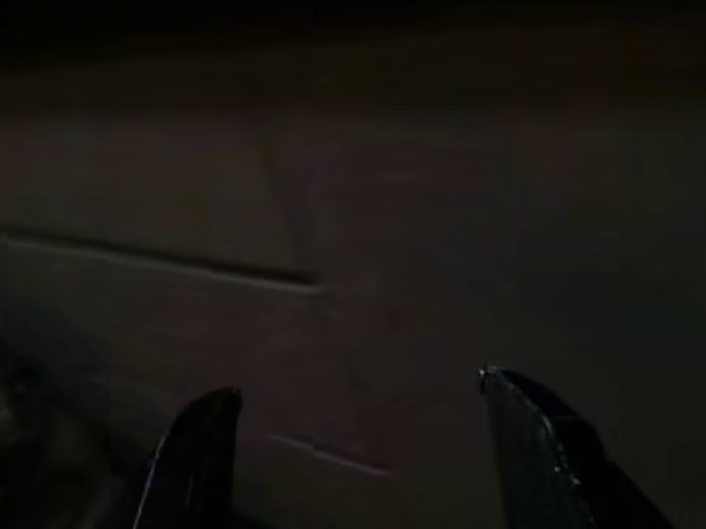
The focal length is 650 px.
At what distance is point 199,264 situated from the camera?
548 mm

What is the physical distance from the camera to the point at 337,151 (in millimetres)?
390

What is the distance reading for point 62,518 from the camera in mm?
873

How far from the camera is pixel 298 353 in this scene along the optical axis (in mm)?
562

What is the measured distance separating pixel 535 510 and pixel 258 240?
1.352 feet

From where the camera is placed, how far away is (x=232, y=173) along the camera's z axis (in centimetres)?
44.9

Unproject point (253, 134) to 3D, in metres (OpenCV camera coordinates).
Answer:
(-0.064, -0.084, 0.414)

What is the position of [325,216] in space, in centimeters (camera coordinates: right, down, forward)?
(-1.9, -3.2, 43.2)

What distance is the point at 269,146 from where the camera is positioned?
41.4cm

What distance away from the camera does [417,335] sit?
0.466 meters

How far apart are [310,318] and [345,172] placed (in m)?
0.159

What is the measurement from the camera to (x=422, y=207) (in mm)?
385

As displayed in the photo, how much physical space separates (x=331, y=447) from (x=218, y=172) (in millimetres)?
332

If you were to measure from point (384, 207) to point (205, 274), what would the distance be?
0.214 metres

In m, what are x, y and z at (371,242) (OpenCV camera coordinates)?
(0.012, -0.015, 0.426)

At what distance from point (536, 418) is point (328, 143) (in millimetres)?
315

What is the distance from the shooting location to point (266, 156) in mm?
421
